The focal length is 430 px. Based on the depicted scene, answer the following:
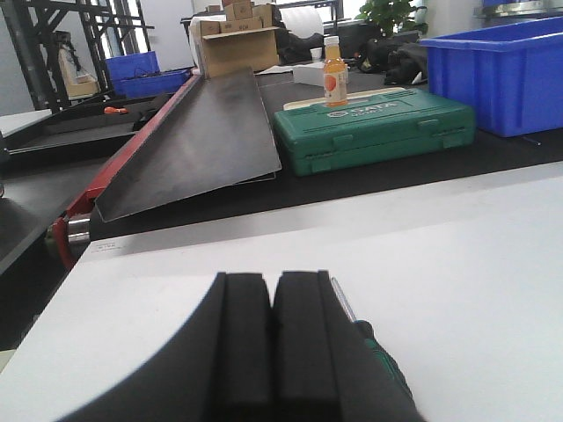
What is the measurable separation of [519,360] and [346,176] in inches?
17.77

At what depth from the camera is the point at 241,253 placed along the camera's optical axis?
2.082 feet

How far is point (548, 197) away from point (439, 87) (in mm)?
440

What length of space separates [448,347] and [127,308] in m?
0.370

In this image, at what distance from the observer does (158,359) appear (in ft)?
0.276

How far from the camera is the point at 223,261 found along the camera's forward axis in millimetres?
620

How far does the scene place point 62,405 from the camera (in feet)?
1.345

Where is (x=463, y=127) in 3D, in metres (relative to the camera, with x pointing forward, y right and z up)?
(0.784, 0.342, 0.117)

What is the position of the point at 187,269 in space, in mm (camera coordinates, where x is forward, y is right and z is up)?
(613, -119, -109)

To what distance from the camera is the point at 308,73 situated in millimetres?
1810

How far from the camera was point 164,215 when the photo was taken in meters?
0.775

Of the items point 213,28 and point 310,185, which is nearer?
point 310,185

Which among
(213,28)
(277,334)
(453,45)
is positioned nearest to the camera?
(277,334)

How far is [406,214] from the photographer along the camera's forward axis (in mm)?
671

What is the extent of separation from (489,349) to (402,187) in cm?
40.6

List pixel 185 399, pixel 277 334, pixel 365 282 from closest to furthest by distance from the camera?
pixel 185 399, pixel 277 334, pixel 365 282

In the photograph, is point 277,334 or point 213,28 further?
point 213,28

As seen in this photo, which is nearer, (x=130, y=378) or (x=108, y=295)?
(x=130, y=378)

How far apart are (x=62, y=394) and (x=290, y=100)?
1.252 m

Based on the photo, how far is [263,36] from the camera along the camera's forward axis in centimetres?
263.3

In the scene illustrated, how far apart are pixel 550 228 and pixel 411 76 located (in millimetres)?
1019

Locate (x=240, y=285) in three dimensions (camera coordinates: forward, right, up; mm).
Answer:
(109, -8, -24)

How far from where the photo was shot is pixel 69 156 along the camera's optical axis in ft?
5.253
